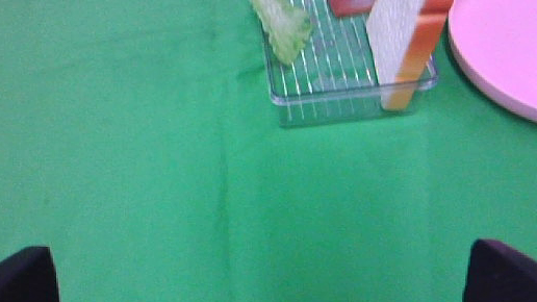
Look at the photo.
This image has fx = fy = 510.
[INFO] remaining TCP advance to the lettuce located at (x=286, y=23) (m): 0.40
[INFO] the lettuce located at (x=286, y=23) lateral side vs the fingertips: right
